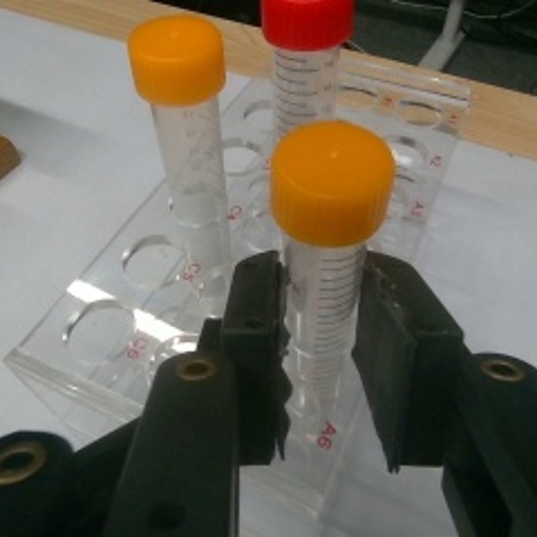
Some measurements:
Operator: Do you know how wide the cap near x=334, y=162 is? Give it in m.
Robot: around 0.016 meters
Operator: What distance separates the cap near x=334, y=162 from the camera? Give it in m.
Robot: around 0.066 meters
